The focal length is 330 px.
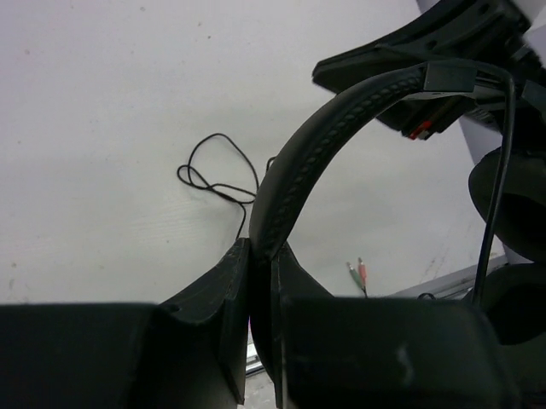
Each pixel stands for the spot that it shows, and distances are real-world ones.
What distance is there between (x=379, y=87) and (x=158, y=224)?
0.40 meters

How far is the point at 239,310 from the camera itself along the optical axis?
93mm

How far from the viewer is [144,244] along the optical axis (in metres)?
0.44

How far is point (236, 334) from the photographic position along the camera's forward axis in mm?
89

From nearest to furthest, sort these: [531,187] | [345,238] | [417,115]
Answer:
[531,187] < [417,115] < [345,238]

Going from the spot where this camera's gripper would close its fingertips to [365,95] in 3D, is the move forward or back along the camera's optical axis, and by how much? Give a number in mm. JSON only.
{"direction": "back", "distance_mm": 34}

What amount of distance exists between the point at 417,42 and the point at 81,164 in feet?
1.36

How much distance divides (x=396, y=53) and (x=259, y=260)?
184mm

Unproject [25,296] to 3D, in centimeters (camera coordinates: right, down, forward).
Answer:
(-28.9, 10.1, 38.0)

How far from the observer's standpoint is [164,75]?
508mm

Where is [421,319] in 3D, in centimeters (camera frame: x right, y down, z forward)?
(1.5, 1.1, 3.4)

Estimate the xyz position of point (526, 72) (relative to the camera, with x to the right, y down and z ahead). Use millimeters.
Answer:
(160, -87, 210)

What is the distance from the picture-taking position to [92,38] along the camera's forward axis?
0.48m

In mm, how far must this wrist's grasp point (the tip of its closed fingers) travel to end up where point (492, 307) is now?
140

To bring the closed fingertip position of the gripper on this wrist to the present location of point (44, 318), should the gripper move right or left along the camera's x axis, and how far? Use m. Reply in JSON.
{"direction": "left", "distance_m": 0.018}

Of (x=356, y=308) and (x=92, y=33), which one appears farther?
(x=92, y=33)

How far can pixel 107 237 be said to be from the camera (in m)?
0.43

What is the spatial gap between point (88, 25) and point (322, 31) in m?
0.41

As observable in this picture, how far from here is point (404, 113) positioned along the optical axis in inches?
10.01

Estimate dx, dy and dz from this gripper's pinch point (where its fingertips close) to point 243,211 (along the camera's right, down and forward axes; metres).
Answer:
(-0.042, -0.012, 0.353)

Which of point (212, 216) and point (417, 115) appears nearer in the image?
point (417, 115)

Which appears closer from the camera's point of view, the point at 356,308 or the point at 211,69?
the point at 356,308

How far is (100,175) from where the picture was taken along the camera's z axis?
0.44m

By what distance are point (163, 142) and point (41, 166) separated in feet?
0.51

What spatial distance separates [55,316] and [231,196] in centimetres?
47.1

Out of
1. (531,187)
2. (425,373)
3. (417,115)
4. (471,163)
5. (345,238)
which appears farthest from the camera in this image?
(471,163)

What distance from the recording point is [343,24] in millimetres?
681
